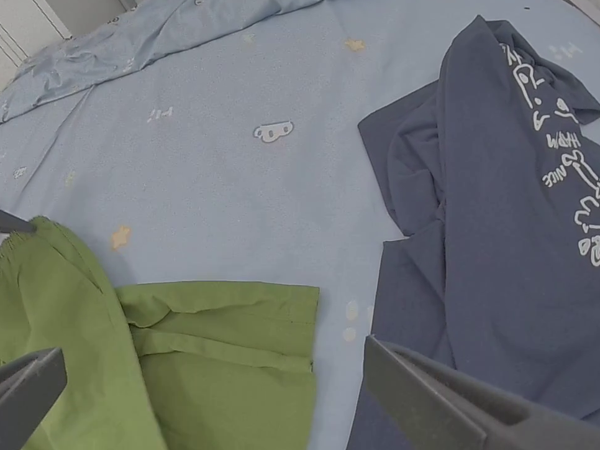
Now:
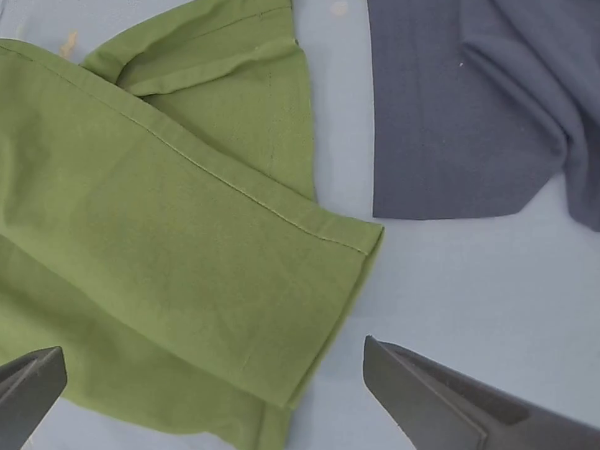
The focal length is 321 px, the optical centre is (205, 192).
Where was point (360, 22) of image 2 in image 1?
[360, 351]
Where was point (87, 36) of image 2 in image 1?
[138, 247]
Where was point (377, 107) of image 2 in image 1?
[354, 425]
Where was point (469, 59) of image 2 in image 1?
hidden
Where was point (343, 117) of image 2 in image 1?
[330, 425]
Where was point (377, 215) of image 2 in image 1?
out of view
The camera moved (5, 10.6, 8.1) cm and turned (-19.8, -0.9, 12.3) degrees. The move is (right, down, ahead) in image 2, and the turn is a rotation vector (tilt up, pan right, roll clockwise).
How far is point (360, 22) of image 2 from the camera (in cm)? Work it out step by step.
Same point in image 1: (360, 351)
Lens distortion: too large to triangulate
Depth by eye ~ 15.2 cm
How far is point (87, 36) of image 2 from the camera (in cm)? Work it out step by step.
Same point in image 1: (138, 247)
Lens distortion: too large to triangulate
Depth by eye ~ 30.6 cm
